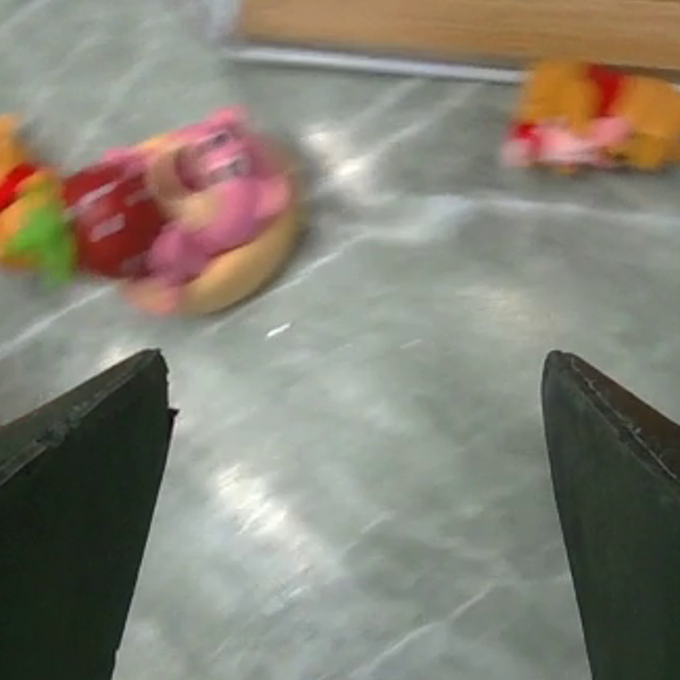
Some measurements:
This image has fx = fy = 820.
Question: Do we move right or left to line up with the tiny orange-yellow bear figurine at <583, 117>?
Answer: For the tiny orange-yellow bear figurine at <583, 117>, it's right.

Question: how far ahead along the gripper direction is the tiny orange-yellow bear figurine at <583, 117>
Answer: Approximately 8.5 cm.

